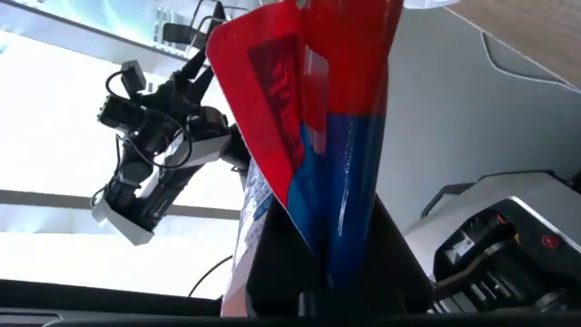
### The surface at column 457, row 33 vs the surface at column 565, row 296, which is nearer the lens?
surface at column 565, row 296

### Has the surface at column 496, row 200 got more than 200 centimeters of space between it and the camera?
no

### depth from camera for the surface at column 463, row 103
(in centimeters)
115.0

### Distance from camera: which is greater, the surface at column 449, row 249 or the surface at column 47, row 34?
surface at column 47, row 34

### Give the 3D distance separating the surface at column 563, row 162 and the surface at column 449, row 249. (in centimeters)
40.7

